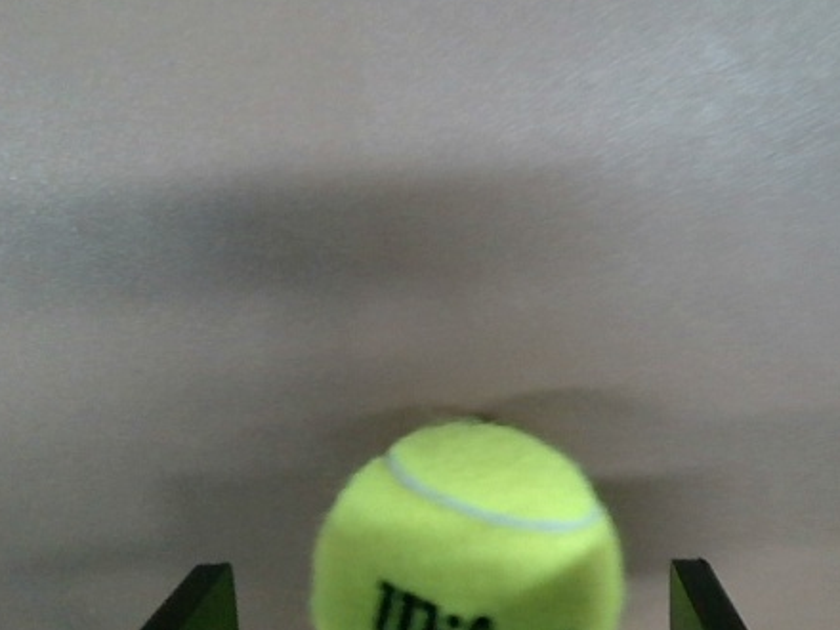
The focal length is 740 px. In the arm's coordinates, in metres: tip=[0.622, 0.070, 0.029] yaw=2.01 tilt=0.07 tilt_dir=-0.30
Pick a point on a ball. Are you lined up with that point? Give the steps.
Ball: pixel (470, 585)
Going straight down, the gripper lands at: (454, 579)
Gap right in the picture ≈ 0.006 m
Gap up in the picture ≈ 0.012 m
Picture right, in the arm's axes = (cos(yaw), sin(yaw)) = (cos(2.01), sin(2.01)) = (-0.425, 0.905)
Picture up, in the arm's axes = (-sin(yaw), cos(yaw)) = (-0.905, -0.425)
Move = gap right × picture right + gap up × picture up = 0.006 × (-0.425, 0.905) + 0.012 × (-0.905, -0.425) = (-0.013, 0.000) m
New position = tip + move = (0.622, 0.070) + (-0.013, 0.000) = (0.609, 0.070) m
Length of the move = √((-0.013)² + 0.000²) = 0.013 m
Lined up (within 0.02 m)? 0.013 < 0.02, so yes
